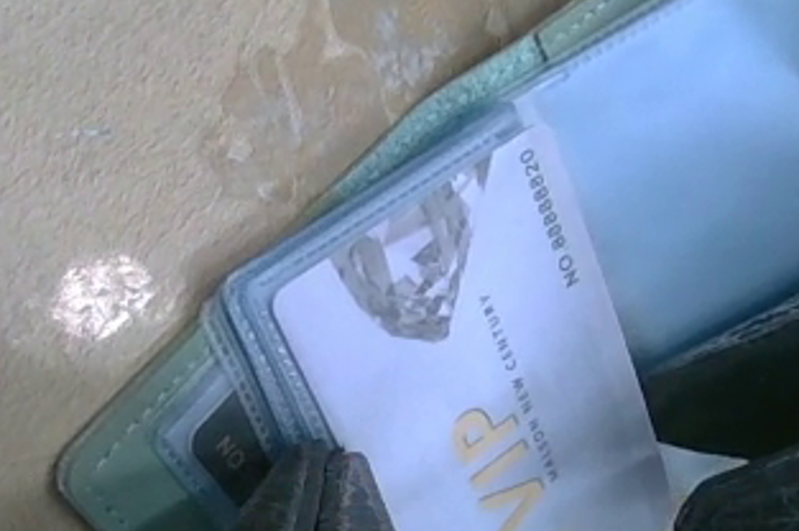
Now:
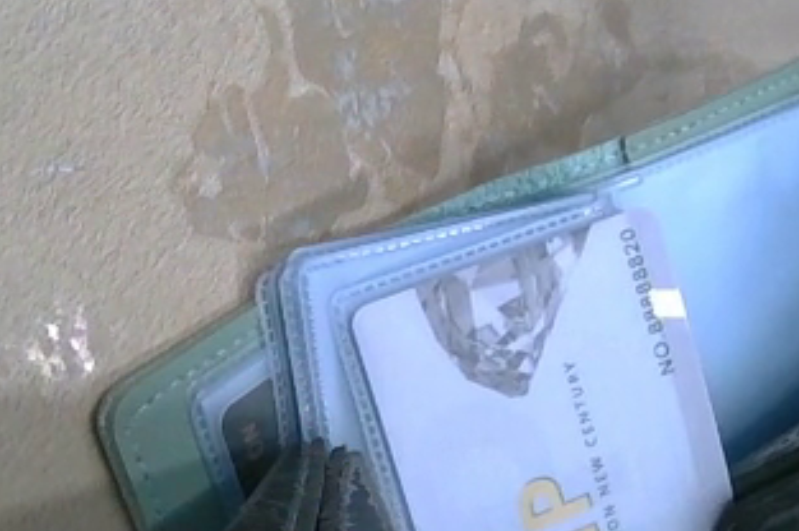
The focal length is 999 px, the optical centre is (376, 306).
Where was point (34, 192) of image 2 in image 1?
[58, 155]
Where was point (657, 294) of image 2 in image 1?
moved
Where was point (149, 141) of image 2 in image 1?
[176, 104]
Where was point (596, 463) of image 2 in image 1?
moved
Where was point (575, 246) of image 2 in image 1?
moved
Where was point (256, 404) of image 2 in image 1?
moved
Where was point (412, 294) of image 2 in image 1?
moved
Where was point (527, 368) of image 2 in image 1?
moved
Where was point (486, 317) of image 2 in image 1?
moved
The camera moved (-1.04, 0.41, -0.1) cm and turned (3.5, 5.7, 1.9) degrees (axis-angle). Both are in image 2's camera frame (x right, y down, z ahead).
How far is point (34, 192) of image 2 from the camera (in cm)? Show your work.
In image 1: (58, 155)
Lens distortion: small
Without the rotation = (58, 155) rotated by (-3.5, -5.7, -1.9) degrees = (-57, 225)
Parallax in x = -57 − 34 = -91 px
Pixels from centre = -57 − 376 = -433 px
Depth = (focal length × move right − pixels from centre × move ahead) / parallax = (999 × (-1.04) − (-433) × (-0.1)) / (-91) = (-1038.96 − 43.3) / (-91) = -1082.26 / (-91) = 11.9 cm
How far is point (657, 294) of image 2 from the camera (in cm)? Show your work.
In image 1: it moved, so can't triangulate
Depth by eye ≈ 16.5 cm
